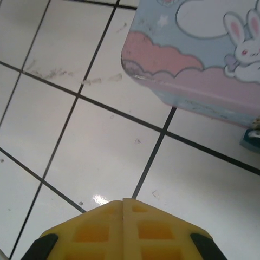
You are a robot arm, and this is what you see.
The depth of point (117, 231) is 0.06 m.
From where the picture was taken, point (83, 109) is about 0.22 m away.
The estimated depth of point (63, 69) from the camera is 0.24 m.
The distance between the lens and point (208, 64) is 0.10 m.
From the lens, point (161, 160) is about 0.18 m away.
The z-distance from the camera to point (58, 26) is 0.25 m.
